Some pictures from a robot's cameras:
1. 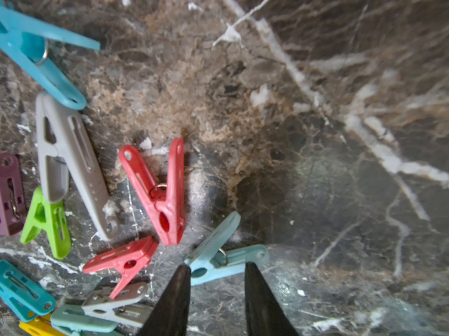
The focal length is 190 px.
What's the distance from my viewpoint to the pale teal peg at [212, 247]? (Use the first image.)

102 mm

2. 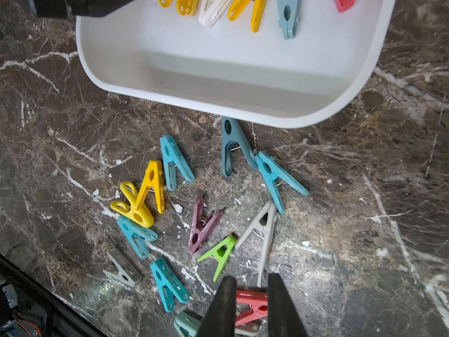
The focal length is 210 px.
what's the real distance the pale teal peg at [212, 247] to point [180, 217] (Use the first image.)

23 mm

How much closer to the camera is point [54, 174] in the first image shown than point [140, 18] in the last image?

141 mm

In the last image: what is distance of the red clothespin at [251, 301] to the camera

206 mm

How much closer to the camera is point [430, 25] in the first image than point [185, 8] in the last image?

149 mm

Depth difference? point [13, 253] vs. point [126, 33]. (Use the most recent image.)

176 mm

